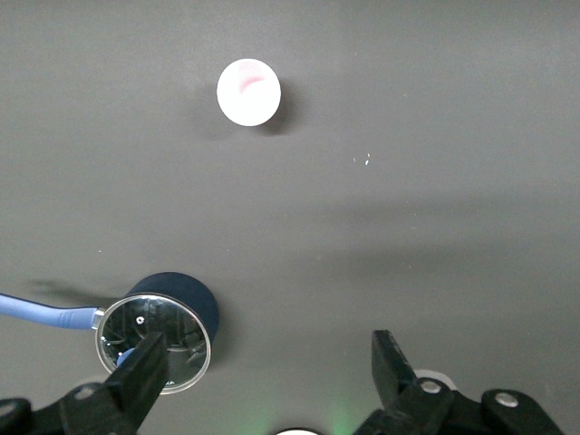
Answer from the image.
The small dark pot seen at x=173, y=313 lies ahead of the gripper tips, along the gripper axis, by 0.351 metres.
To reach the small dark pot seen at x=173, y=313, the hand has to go left.
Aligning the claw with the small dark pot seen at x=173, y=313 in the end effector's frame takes 0.169 metres to the left and 0.106 metres down.
